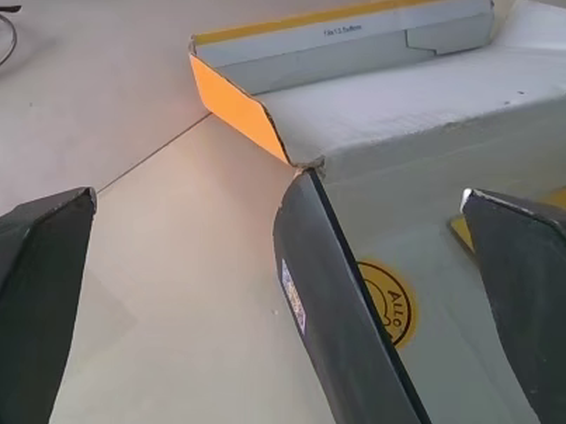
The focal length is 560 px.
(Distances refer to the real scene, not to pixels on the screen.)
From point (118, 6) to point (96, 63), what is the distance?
0.047 meters

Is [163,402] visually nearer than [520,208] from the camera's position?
No

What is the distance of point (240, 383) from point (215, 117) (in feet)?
0.405

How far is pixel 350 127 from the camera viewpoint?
0.682 ft

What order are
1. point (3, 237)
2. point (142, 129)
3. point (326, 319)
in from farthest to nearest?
point (142, 129)
point (326, 319)
point (3, 237)

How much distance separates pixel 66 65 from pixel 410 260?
0.625 ft

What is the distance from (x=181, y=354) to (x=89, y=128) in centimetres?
11.6

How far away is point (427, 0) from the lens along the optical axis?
298mm

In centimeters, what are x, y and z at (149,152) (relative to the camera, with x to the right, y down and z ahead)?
(-6.0, -2.7, 24.5)

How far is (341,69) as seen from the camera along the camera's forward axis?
29.0 centimetres

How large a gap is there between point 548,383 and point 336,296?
0.296 feet

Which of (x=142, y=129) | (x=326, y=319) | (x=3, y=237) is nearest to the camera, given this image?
(x=3, y=237)

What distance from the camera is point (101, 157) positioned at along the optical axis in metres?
0.241

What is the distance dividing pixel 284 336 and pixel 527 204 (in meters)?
0.128

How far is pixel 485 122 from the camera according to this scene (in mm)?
216

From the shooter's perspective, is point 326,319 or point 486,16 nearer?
point 326,319

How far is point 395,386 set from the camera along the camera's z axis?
0.141 metres

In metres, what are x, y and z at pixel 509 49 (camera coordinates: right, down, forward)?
(0.113, -0.082, 0.282)

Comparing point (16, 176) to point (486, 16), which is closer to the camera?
point (16, 176)

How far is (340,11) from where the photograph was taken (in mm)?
282

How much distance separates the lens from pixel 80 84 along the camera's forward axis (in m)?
0.263

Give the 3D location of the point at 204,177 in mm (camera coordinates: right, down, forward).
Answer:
(-35, -15, 241)

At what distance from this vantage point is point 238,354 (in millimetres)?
200
